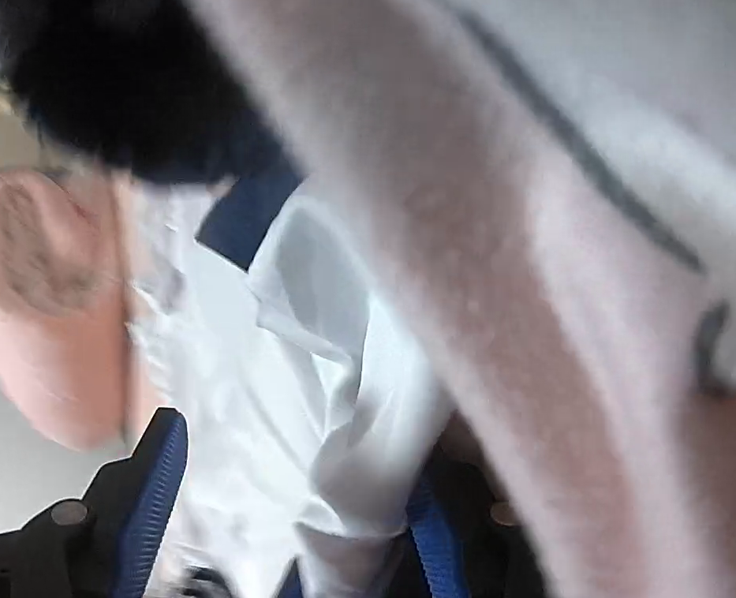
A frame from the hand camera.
From the camera, how far is point (39, 420)? Spell it out.

one hundred three centimetres

How far is point (453, 570) located from point (54, 399)? Spell it out.

one hundred eighteen centimetres

Could you check which is nearer to the camera, point (36, 281) or point (439, 509)?

point (439, 509)

Tell me the distance between point (36, 281) and point (439, 509). Spell it out.

one hundred nineteen centimetres

Point (78, 203) or point (29, 395), farther from camera?

point (78, 203)

